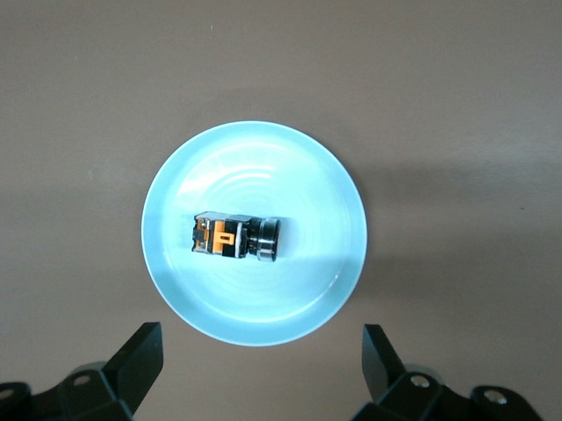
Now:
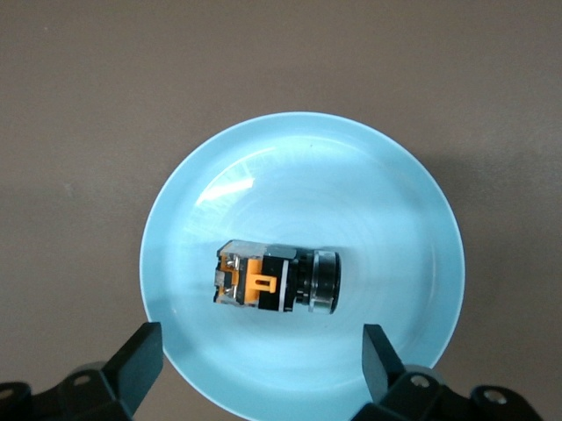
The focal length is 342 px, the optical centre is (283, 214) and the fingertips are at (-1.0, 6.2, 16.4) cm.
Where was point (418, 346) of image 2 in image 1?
[335, 291]
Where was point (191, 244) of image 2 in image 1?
[179, 214]
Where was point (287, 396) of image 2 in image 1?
[246, 325]
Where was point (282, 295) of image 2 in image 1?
[237, 246]
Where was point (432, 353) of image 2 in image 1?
[343, 296]
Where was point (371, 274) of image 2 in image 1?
[306, 237]
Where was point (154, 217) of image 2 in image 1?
[152, 194]
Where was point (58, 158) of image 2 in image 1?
[83, 151]
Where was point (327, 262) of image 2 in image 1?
[269, 225]
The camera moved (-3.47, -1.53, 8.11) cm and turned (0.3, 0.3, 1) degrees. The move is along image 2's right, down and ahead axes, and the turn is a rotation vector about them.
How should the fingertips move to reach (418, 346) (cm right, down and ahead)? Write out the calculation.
In image 1: (335, 291)
Lens distortion: small
Corrected for the turn = (335, 291) rotated by (-0.3, -0.3, -1) degrees = (335, 292)
Shift in x = 335 − 418 = -83 px
Pixels from centre = 335 − 283 = 52 px
Depth = (focal length × move right − pixels from centre × move ahead) / shift = (342 × (-3.47) − 52 × 8.11) / (-83) = (-1186.74 − 421.72) / (-83) = -1608.46 / (-83) = 19.4 cm
Right of the camera = (x − centre x) × depth / focal length = (418 − 283) × 19.4 / 342 = 7.7 cm
Down from the camera = (y − centre y) × depth / focal length = (346 − 214) × 19.4 / 342 = 7.5 cm
From the fingertips = (right, down, depth) − fingertips = (7.7, 7.5, 19.4) − (-1.0, 6.2, 16.4) = (8.7, 1.3, 3.0) cm
If I closed now, would that point be between the fingertips? no
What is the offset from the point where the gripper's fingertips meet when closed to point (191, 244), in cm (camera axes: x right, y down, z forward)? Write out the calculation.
In image 1: (179, 214)
Lens distortion: small
Corrected for the turn = (179, 214) rotated by (-0.3, -0.3, -1) degrees = (177, 218)
Shift in y = 218 − 244 = -26 px
Pixels from centre = 218 − 214 = 4 px
Depth = (focal length × move down − pixels from centre × move ahead) / shift = (342 × (-1.53) − 4 × 8.11) / (-26) = (-523.26 − 32.44) / (-26) = -555.7 / (-26) = 21.4 cm
Right of the camera = (x − centre x) × depth / focal length = (191 − 283) × 21.4 / 342 = -5.8 cm
Down from the camera = (y − centre y) × depth / focal length = (244 − 214) × 21.4 / 342 = 1.9 cm
From the fingertips = (right, down, depth) − fingertips = (-5.8, 1.9, 21.4) − (-1.0, 6.2, 16.4) = (-4.8, -4.3, 5.0) cm
If I closed now, would that point be between the fingertips? no
